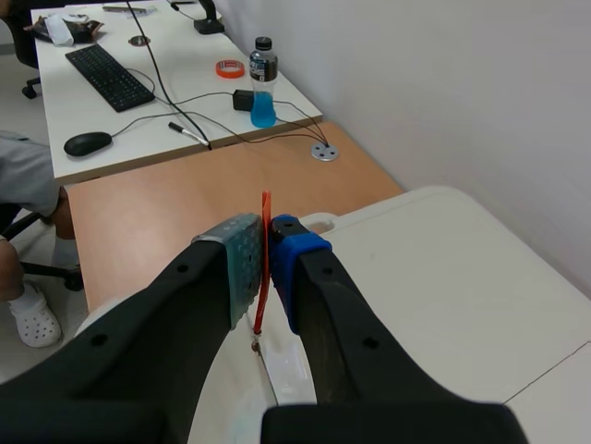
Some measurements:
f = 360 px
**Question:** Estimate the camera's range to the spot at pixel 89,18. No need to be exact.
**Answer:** 135 cm.

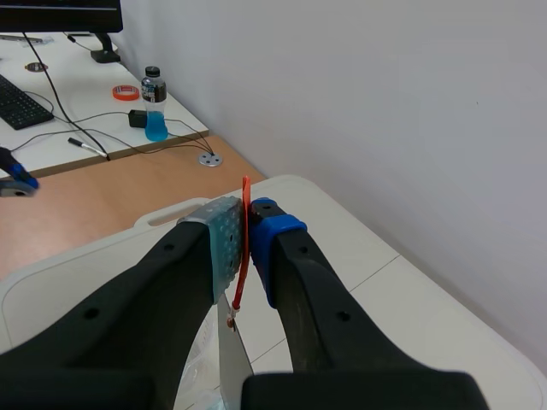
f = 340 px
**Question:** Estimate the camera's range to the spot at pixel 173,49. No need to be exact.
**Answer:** 119 cm.

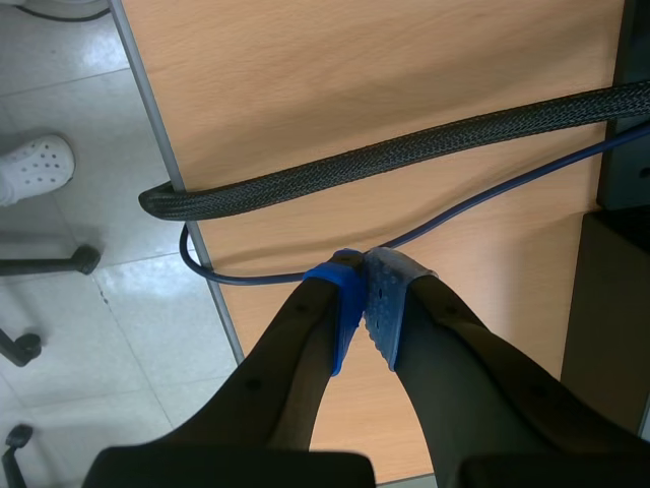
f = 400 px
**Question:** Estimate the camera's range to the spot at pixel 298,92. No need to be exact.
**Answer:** 21 cm.

